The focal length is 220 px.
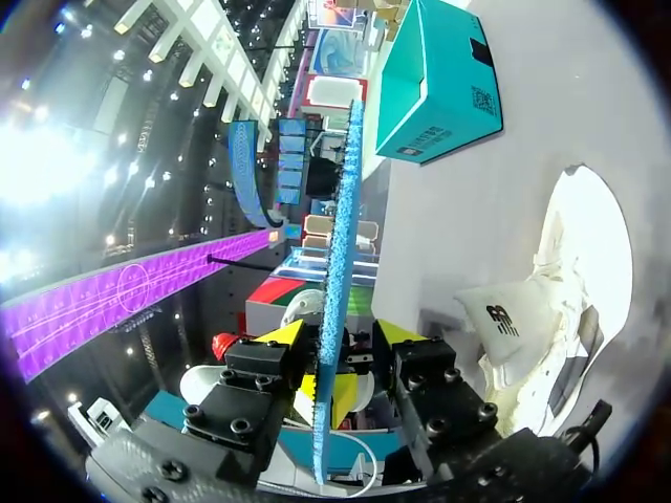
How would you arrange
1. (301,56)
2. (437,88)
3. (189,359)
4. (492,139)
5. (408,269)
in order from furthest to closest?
(301,56) > (189,359) > (408,269) > (492,139) > (437,88)

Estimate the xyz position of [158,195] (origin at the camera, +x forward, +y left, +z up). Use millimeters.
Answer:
(4340, 4790, 1209)

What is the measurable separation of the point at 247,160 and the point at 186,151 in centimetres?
227.3

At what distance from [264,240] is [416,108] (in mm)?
8087

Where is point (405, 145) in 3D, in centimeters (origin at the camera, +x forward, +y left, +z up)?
(44.6, -14.3, 21.3)

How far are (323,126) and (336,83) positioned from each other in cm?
171.4

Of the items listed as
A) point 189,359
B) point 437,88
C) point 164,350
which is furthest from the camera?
point 189,359

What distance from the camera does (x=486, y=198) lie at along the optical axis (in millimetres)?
300

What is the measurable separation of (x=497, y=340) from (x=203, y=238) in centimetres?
807.1

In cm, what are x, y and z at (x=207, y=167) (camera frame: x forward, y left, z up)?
(595.7, 428.5, 238.4)

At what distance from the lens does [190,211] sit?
568.7cm

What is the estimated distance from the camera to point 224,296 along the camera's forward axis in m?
6.885

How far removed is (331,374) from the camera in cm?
8.1

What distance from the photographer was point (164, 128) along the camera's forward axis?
12.525 feet

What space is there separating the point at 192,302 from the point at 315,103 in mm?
7978

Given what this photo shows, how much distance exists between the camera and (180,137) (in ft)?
14.823

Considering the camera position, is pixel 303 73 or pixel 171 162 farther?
pixel 303 73

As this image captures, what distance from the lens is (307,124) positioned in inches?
270.36

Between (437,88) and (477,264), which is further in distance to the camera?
(477,264)

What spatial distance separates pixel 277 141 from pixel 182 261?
5150 millimetres

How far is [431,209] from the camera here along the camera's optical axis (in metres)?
0.517

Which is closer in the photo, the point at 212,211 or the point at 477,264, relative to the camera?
the point at 477,264

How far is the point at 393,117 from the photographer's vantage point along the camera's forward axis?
57.1 centimetres
